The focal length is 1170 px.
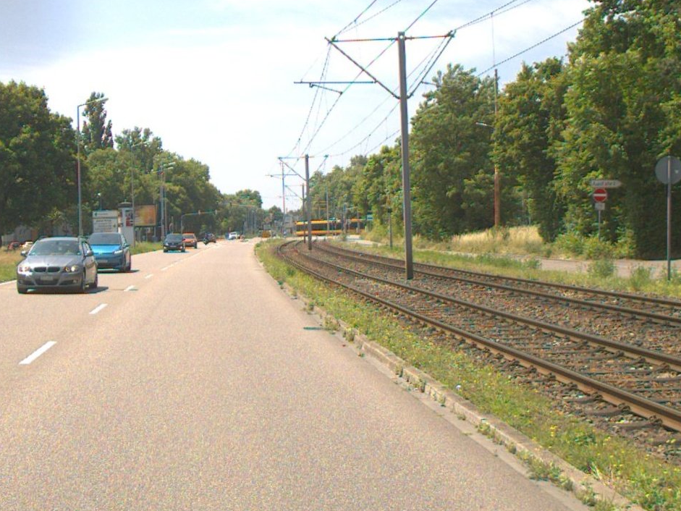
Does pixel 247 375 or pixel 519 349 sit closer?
pixel 247 375

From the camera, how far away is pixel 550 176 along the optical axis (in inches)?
2452

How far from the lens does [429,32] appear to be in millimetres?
36909

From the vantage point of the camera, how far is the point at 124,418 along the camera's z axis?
9.51 meters

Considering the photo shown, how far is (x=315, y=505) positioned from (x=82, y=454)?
211 cm

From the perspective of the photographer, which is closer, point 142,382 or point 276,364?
point 142,382

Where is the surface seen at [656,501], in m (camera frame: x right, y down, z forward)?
(1.74, 1.30, 6.73)

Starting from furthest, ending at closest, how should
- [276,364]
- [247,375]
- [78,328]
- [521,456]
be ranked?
[78,328] > [276,364] > [247,375] > [521,456]

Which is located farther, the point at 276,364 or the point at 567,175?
the point at 567,175

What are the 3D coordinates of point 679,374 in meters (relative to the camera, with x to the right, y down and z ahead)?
(3.55, 1.20, 12.82)

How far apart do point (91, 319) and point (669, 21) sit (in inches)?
1042

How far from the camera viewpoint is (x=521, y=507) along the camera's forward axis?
667 cm

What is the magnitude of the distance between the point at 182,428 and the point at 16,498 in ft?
8.50

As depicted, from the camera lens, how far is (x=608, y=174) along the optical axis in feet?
174

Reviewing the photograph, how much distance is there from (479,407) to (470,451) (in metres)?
1.64

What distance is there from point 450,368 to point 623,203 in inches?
1672

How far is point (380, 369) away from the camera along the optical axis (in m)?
13.5

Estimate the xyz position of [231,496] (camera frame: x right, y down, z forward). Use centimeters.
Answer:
(-63, 134, 681)

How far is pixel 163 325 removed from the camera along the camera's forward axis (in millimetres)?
19322

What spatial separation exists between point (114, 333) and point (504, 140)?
160ft

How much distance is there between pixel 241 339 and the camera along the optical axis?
55.5 feet

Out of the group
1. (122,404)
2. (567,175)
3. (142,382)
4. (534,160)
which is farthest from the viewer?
(534,160)

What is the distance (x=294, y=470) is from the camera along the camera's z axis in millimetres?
7605
